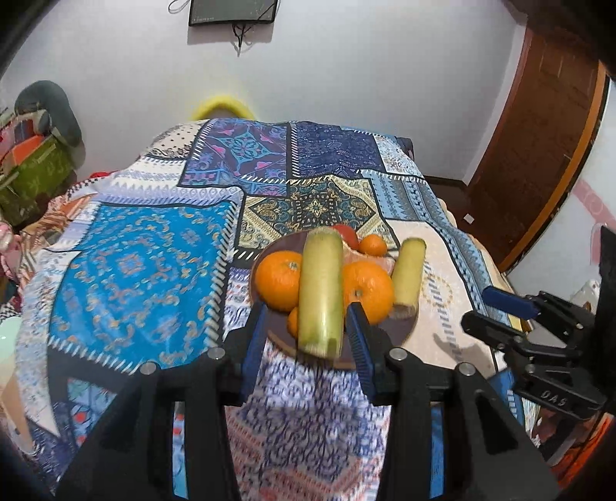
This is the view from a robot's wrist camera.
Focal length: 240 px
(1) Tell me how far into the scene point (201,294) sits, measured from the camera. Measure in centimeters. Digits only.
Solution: 22.2
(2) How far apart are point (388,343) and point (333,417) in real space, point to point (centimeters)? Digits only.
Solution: 14.7
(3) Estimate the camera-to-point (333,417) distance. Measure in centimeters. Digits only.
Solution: 17.4
